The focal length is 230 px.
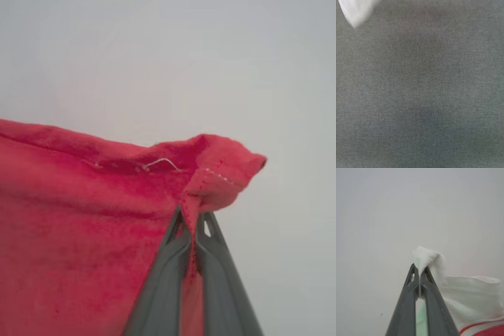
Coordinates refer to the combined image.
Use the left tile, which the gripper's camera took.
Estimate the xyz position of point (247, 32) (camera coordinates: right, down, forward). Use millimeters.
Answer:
(105, -180, 296)

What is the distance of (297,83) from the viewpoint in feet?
0.971

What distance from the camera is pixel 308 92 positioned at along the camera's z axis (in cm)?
29.6

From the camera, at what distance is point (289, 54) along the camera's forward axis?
291 millimetres

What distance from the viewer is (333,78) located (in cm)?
28.6

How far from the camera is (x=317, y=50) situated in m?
0.283

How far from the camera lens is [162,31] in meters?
0.306

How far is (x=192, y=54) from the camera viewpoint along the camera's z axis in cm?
30.9

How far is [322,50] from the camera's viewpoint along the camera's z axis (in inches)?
11.12
